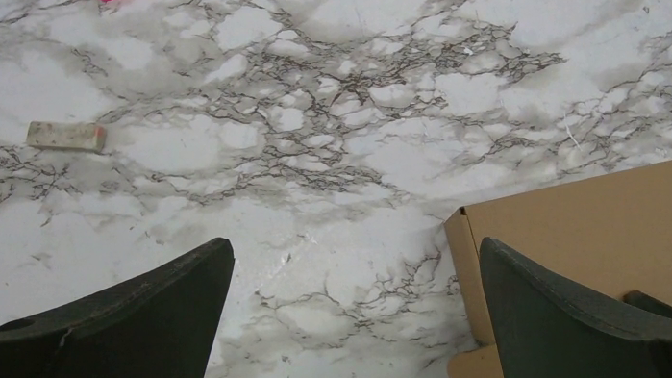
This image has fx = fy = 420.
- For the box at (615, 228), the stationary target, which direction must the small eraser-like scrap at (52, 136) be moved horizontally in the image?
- right
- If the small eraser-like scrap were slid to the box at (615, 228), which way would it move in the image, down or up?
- down
